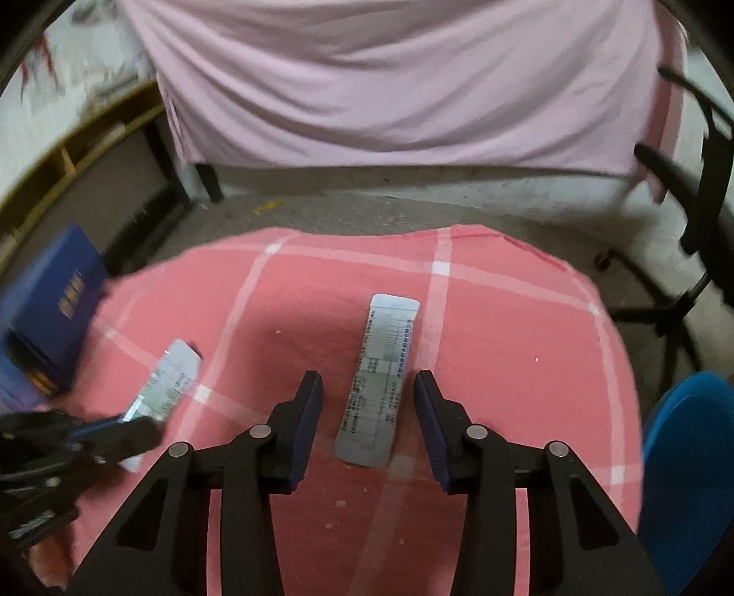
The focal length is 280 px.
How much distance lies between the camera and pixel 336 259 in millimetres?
157

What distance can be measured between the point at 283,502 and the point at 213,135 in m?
1.09

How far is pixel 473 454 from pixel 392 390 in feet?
0.17

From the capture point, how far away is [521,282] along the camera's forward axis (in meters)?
0.14

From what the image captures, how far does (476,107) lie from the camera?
0.57 m

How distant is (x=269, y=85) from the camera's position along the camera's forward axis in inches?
24.26

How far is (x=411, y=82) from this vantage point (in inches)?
22.35

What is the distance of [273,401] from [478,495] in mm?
94

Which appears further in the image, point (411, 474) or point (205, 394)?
point (205, 394)

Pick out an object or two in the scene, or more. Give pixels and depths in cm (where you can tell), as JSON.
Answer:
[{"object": "cloth", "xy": [505, 367], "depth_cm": 11.1}, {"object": "dark blue box", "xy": [55, 298]}]

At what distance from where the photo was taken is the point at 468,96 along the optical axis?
558 mm

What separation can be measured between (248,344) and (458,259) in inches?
4.73

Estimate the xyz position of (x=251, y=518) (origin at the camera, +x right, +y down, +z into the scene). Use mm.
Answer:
(-24, 46, 44)

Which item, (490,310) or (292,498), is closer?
(292,498)

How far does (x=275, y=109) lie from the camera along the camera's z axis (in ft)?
2.23

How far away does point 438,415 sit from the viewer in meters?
0.08

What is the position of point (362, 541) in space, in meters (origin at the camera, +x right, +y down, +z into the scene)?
(-0.001, 0.087, 0.077)

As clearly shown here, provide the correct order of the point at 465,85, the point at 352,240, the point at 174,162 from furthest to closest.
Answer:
the point at 174,162
the point at 465,85
the point at 352,240
